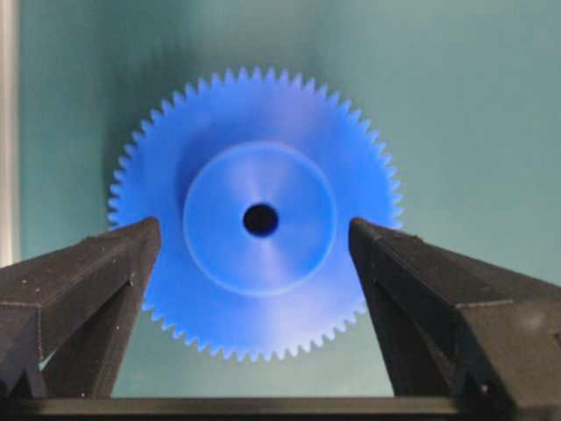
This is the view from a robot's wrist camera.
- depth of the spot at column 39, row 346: 9.1 centimetres
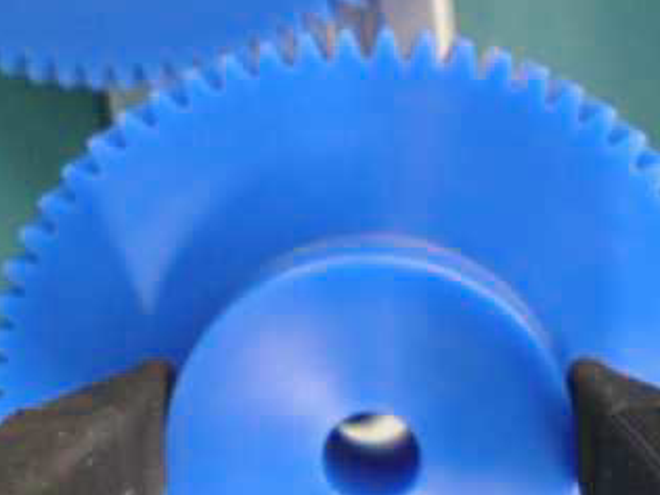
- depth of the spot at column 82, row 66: 20.0 centimetres
